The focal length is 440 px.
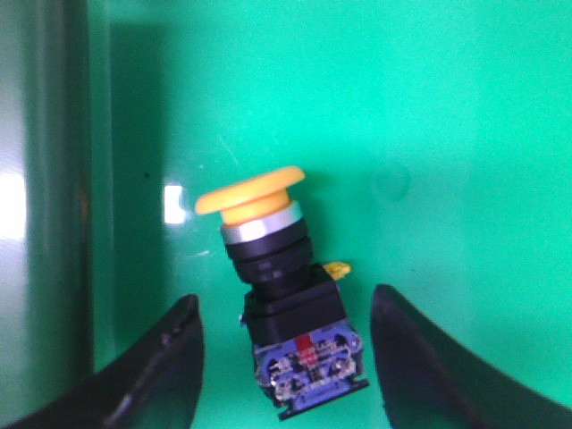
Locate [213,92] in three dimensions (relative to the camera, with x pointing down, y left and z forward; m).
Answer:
(-0.043, 0.027, 0.169)

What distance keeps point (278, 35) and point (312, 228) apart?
7.7 cm

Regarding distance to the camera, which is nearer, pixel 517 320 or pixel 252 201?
pixel 252 201

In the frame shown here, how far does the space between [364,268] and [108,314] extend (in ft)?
0.322

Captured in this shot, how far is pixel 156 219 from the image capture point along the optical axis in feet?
0.544

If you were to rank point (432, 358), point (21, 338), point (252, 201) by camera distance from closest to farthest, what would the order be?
point (432, 358)
point (21, 338)
point (252, 201)

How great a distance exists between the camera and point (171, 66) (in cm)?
16.7

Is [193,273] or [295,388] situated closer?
[295,388]

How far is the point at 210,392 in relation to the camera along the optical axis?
0.560 feet

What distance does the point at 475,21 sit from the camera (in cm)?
18.1

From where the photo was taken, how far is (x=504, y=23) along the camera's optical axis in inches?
7.17

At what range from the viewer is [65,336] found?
10.6cm

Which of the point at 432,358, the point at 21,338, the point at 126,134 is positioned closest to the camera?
the point at 432,358

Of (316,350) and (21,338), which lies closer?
(21,338)

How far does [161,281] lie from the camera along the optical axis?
166 mm

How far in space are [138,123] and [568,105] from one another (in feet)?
0.572

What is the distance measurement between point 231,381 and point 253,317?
1.88 inches

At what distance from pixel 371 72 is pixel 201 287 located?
10.8cm

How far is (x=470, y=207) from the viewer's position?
0.181 metres

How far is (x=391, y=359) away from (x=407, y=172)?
0.096m

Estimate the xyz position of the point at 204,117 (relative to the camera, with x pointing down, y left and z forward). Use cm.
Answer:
(-3.3, 3.0, 16.8)

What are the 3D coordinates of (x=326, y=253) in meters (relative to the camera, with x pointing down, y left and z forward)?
(0.019, -0.017, 0.174)

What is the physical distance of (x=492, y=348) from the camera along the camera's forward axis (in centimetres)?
18.2
